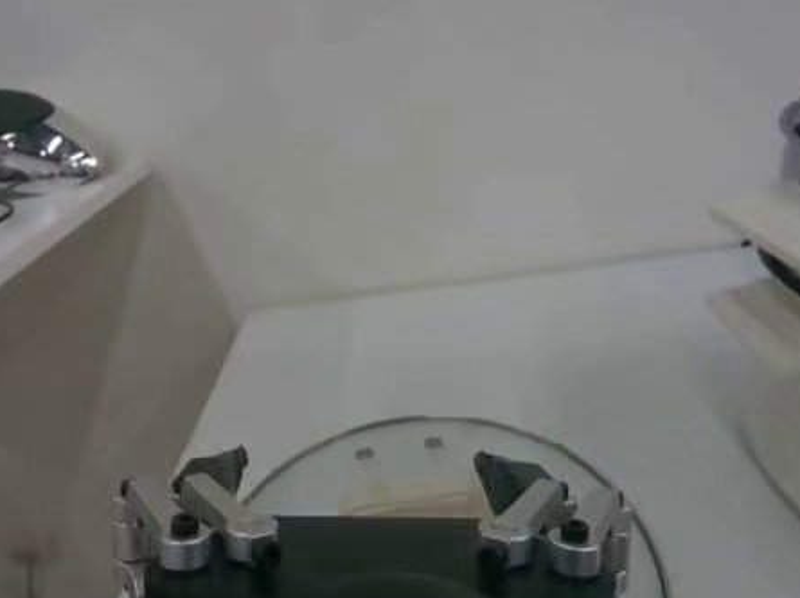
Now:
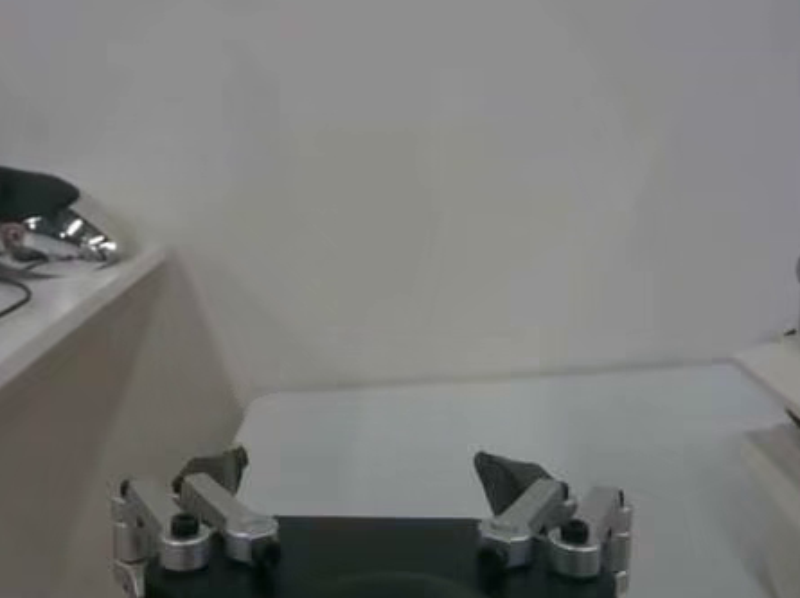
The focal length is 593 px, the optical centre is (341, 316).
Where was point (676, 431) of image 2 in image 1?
[664, 316]
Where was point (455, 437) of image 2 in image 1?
[447, 334]
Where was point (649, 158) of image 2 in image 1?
[637, 41]
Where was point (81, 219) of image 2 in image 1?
[60, 136]
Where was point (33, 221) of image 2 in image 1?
[9, 138]
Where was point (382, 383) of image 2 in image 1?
[373, 291]
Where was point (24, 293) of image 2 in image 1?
[6, 208]
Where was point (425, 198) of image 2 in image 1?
[408, 96]
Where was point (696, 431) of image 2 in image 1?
[683, 315]
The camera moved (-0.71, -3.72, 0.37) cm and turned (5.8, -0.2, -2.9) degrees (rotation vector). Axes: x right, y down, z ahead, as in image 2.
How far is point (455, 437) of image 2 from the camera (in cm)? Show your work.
Same point in image 1: (447, 334)
Lens distortion: small
Without the rotation = (447, 334) rotated by (-5.8, 0.2, 2.9) degrees = (447, 400)
Parallax in y = 400 − 437 = -37 px
Pixels from centre = 400 − 316 = 84 px
Depth = (focal length × move down − pixels from centre × move ahead) ÷ parallax = (593 × (-3.72) − 84 × 0.37) ÷ (-37) = (-2205.96 − 31.08) ÷ (-37) = -2237.04 ÷ (-37) = 60.5 cm
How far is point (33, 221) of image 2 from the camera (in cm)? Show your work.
Same point in image 1: (9, 138)
Lens distortion: small
Without the rotation = (9, 138) rotated by (-5.8, 0.2, 2.9) degrees = (28, 186)
Parallax in y = 186 − 221 = -35 px
Pixels from centre = 186 − 316 = -130 px
Depth = (focal length × move down − pixels from centre × move ahead) ÷ parallax = (593 × (-3.72) − (-130) × 0.37) ÷ (-35) = (-2205.96 − (-48.1)) ÷ (-35) = -2157.86 ÷ (-35) = 61.7 cm
